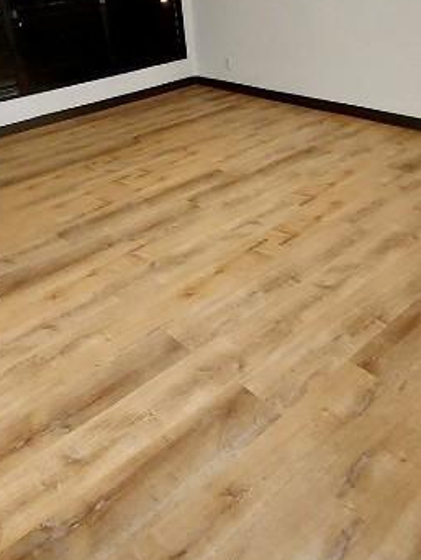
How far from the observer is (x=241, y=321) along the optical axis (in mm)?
2114

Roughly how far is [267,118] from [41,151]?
1.83 metres

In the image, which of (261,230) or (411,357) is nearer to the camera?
(411,357)

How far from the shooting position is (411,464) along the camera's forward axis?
153 cm

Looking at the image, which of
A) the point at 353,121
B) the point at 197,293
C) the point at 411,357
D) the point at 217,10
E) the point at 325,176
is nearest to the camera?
the point at 411,357

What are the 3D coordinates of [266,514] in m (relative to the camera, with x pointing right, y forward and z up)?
(0.15, 1.46, -0.61)

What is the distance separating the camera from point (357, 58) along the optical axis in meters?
3.75

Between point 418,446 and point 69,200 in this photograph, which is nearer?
point 418,446

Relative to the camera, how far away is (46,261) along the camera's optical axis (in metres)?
2.67

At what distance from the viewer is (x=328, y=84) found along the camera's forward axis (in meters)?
4.07

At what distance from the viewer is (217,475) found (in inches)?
61.9

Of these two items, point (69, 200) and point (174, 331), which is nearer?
point (174, 331)

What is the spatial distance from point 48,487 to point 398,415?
1068 millimetres

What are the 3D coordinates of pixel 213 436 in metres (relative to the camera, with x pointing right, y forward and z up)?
(0.02, 1.68, -0.47)

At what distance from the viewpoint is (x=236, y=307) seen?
7.20 feet

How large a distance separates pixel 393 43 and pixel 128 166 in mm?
2098

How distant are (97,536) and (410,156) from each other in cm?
284

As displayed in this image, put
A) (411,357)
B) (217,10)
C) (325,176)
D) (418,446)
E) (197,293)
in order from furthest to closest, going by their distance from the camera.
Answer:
(217,10) > (325,176) > (197,293) > (411,357) > (418,446)

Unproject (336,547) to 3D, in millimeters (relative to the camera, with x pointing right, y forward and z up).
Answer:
(319, 1374, -650)

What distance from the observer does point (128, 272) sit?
2.50 metres

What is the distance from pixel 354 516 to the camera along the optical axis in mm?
1430

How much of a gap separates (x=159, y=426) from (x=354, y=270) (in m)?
1.10

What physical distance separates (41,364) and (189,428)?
2.20 ft
